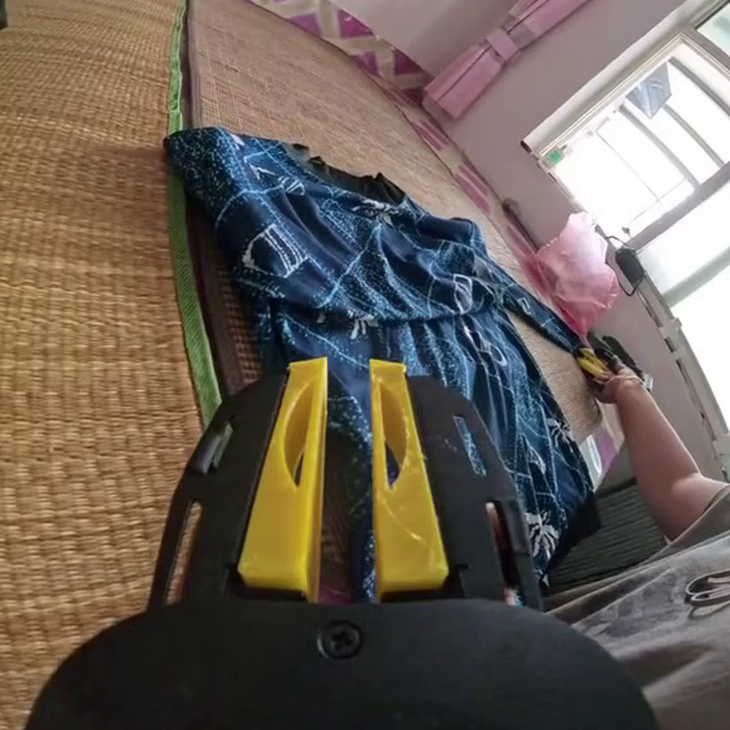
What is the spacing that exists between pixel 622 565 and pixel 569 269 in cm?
171.8

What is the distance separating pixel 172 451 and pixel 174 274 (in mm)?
176

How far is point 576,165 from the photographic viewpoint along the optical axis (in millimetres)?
1940

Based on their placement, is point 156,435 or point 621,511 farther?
point 621,511

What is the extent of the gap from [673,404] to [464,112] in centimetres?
233.8

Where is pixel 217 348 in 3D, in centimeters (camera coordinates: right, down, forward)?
(-13.8, -1.5, 32.6)

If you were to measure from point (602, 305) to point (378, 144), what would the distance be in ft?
4.03

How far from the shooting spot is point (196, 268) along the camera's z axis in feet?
1.17

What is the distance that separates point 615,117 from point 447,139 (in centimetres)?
118.0

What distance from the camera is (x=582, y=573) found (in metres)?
1.79

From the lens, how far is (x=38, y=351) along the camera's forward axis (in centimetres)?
20.5

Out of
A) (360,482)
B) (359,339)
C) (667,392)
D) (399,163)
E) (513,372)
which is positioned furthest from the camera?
(667,392)

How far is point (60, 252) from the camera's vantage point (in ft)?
0.81

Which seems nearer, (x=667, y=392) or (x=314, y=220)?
(x=314, y=220)

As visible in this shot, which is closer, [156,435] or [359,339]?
[156,435]

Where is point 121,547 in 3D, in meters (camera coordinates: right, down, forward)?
(-0.158, 0.120, 0.189)

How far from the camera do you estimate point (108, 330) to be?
9.97 inches

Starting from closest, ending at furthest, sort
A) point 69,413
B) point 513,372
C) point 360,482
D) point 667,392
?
point 69,413
point 360,482
point 513,372
point 667,392

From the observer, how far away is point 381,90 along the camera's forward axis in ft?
5.70

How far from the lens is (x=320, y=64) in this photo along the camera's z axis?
123.4 cm

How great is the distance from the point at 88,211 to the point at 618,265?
2.25m

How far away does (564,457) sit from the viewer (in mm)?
687

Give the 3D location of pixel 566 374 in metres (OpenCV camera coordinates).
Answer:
(0.603, 0.029, 0.997)
